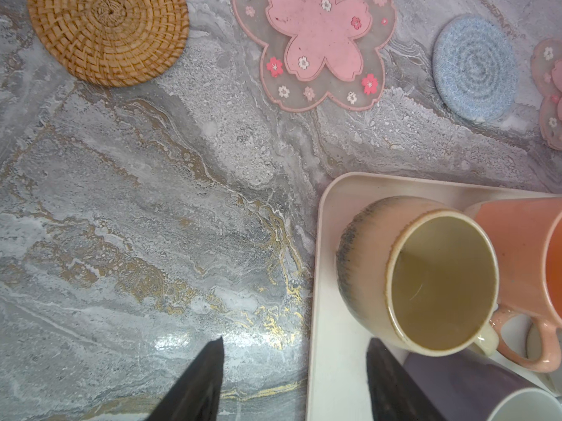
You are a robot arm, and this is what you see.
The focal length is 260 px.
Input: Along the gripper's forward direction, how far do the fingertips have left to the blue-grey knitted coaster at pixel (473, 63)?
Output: About 24.1 centimeters
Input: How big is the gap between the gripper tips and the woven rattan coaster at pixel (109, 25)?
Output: About 25.0 centimeters
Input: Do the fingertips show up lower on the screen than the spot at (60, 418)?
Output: No
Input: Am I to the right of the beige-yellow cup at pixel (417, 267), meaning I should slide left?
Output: No
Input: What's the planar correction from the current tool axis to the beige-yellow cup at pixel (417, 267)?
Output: Right by 10.7 centimeters and down by 5.7 centimeters
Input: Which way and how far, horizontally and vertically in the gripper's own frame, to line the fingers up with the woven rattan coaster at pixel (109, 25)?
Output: Left by 13.8 centimeters and up by 11.4 centimeters
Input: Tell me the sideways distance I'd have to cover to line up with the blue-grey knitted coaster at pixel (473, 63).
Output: Right by 19.1 centimeters
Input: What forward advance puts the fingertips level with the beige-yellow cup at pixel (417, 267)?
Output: About 11.4 centimeters
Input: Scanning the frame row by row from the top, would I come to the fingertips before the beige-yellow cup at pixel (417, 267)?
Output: No
